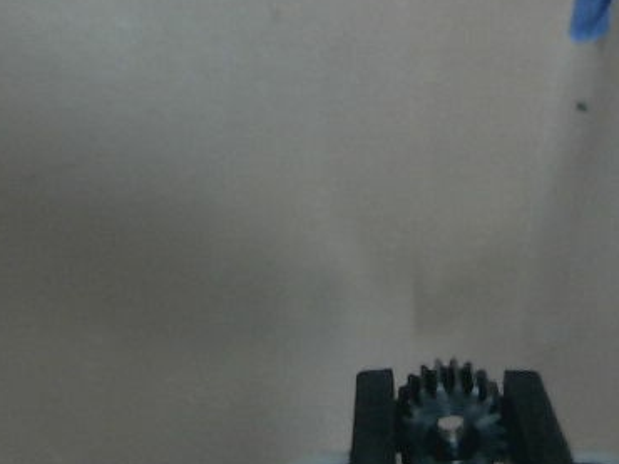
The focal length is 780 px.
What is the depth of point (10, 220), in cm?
17.5
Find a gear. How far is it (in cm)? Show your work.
Position in the image: (452, 438)
Endpoints: (399, 429), (501, 418)
Apparent span = √((501 - 399)² + (429 - 418)²) = 103 px
Actual span ≈ 1.8 cm
Distance = focal length · actual span / apparent span = 780 · 1.8 / 103 = 13.6 cm
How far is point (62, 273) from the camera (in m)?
0.178
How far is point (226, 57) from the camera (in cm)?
17.2
